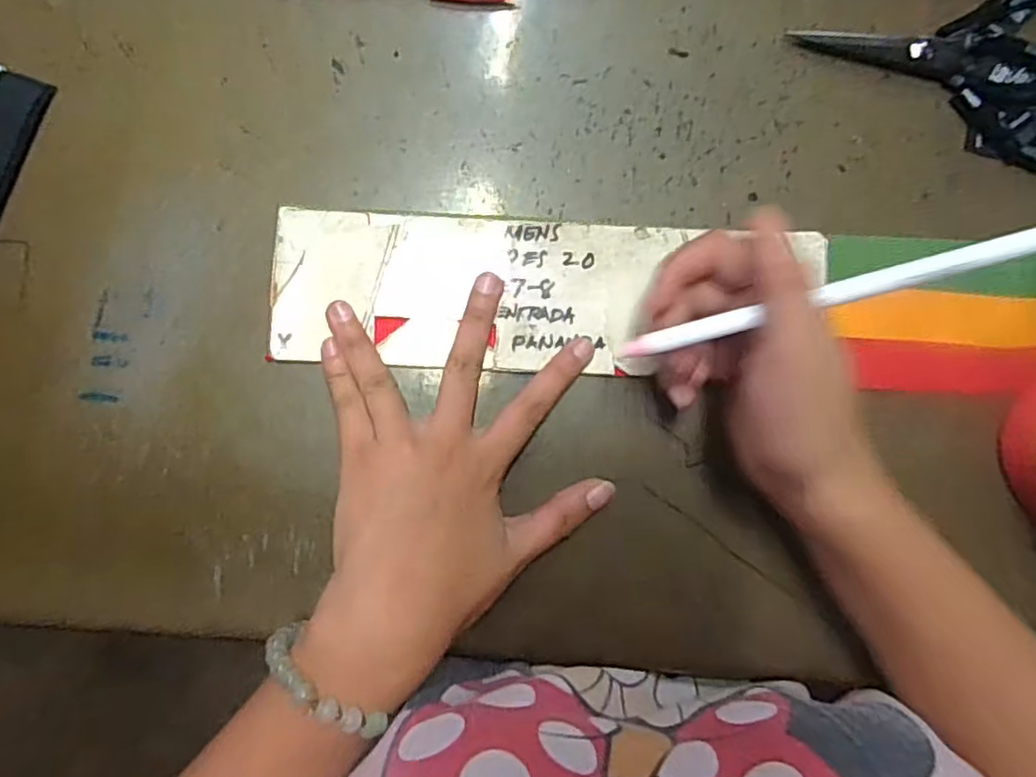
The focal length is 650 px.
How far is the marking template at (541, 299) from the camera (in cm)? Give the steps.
Edge pixels: (270, 281), (644, 296)
True span ≈ 18.8 cm
Apparent span = √((644 - 270)² + (296 - 281)²) = 374 px
Distance from the camera = focal length × true span / apparent span = 650 × 18.8 / 374 = 32.7 cm
